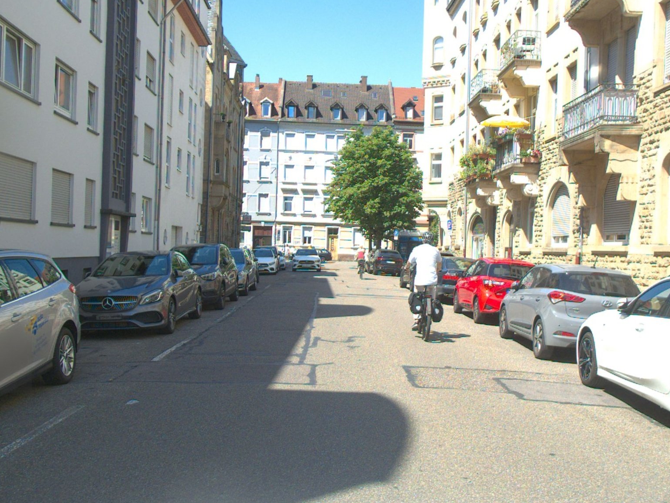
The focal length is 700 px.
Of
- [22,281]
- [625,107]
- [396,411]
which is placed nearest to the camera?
[396,411]

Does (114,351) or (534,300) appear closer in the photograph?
(114,351)

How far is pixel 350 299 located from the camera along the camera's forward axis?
71.1 feet

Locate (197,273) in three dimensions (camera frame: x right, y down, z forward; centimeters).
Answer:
(-307, 46, 1577)

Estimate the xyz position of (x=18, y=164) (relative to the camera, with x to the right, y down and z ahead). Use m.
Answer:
(-7.44, -1.95, 16.70)

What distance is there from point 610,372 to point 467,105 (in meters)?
26.6

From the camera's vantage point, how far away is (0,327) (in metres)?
6.31

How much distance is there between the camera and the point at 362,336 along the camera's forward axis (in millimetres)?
12375

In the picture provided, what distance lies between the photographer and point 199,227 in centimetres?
4146

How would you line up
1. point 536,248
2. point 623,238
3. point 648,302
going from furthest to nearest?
1. point 536,248
2. point 623,238
3. point 648,302

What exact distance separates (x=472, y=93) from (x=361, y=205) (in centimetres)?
2245

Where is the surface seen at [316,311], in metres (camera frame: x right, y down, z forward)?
(-0.46, 1.40, 17.20)

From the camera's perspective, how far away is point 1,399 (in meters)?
6.49

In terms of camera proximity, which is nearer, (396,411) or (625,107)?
(396,411)

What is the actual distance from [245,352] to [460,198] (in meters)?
30.8

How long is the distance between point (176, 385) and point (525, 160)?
19.9 m

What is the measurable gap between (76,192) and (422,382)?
15207 mm

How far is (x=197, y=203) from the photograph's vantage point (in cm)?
4087

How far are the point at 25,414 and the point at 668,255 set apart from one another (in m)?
13.9

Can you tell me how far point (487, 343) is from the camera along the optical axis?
12398 millimetres

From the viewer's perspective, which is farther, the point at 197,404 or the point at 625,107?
the point at 625,107

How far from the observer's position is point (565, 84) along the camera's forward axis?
22920 millimetres

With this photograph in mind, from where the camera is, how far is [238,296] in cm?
2007
